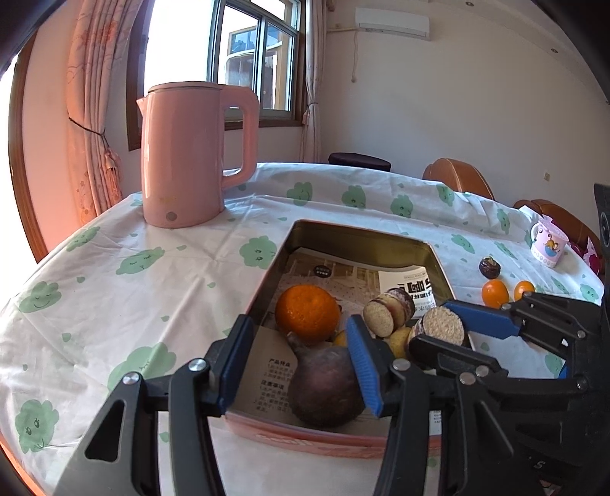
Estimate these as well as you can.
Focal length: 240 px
### Depth estimate for the brown fruit near (x=324, y=385), please. [metres] Reply in plain English.
The brown fruit near (x=324, y=385) has a depth from the camera of 0.10m.

### In terms of depth, which comes first from the camera: the spot at pixel (x=402, y=252) or the spot at pixel (x=390, y=93)? Reply in plain English.
Of the spot at pixel (x=402, y=252) and the spot at pixel (x=390, y=93), the shallower in depth is the spot at pixel (x=402, y=252).

### The spot at pixel (x=464, y=235) vs the spot at pixel (x=305, y=147): is the first one farther from the camera? (yes/no)
no

### Taking 4m as the threshold, is the spot at pixel (x=395, y=145) beyond it from the camera? (yes/no)
no

